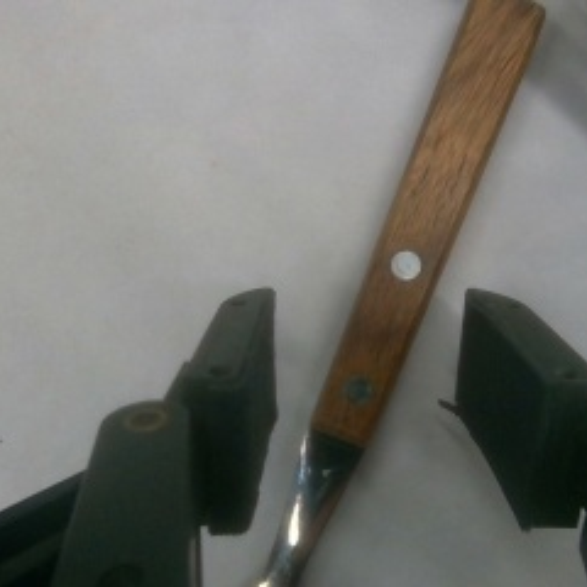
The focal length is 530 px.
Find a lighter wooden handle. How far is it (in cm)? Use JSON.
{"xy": [497, 30], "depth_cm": 10.7}
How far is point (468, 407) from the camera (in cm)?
9.9
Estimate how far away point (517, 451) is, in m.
0.076
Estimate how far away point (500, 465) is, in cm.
8.1
